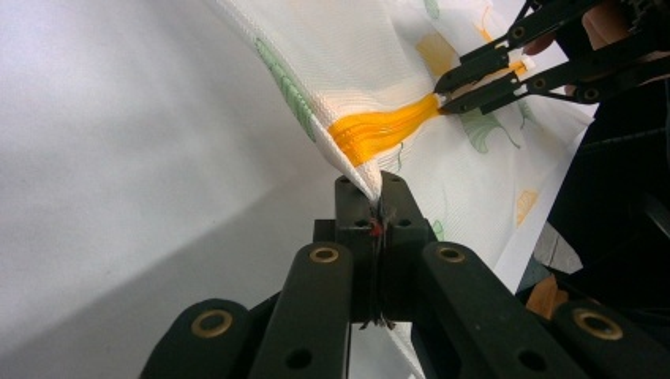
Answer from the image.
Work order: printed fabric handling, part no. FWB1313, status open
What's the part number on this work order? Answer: The part number is FWB1313.
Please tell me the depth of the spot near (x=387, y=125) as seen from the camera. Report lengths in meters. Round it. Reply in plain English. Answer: 0.19 meters from the camera.
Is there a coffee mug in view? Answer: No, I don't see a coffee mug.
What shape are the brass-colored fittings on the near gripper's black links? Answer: They're round, like rings.
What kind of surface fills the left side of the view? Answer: a plain white surface
